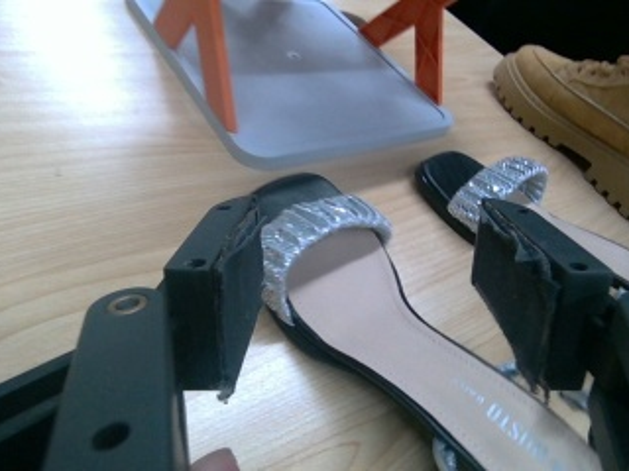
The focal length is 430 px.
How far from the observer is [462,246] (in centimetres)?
31.7

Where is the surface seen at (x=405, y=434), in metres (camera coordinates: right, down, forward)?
(0.046, 0.101, 0.212)

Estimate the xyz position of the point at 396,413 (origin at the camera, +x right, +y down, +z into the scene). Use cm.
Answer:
(4.2, 9.2, 21.7)

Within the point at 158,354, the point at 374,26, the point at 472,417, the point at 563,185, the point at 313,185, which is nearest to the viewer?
the point at 158,354

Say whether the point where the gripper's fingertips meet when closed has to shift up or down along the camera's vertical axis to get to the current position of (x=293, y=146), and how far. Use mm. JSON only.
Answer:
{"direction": "up", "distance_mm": 62}

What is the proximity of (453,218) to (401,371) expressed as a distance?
0.156m

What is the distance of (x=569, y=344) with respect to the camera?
7.7cm

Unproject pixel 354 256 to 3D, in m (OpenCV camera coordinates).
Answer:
(0.025, 0.012, 0.255)

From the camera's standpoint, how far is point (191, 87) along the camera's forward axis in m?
0.334

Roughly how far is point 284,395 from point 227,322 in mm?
139

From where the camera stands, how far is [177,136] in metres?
0.304

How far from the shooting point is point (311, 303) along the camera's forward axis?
0.228m

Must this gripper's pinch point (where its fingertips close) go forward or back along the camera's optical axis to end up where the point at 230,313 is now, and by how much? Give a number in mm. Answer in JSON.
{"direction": "back", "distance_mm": 23}

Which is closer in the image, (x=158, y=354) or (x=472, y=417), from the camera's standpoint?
(x=158, y=354)

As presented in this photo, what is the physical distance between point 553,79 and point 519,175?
219 mm

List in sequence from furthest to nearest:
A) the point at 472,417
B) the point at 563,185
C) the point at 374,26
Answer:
the point at 374,26, the point at 563,185, the point at 472,417

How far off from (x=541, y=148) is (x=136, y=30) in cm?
42.8

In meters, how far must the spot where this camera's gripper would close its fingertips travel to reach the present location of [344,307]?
0.132

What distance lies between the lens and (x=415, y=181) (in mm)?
354

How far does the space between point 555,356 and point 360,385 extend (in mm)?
156

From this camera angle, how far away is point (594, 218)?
0.403 m

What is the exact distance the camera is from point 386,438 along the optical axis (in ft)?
0.681

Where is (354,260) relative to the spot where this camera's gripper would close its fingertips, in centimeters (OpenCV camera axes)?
(1.3, 1.9, 14.6)

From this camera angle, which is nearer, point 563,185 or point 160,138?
point 160,138

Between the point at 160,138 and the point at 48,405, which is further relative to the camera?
the point at 160,138

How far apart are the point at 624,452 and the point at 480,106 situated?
48.9cm

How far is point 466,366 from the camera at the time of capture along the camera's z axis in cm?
20.6
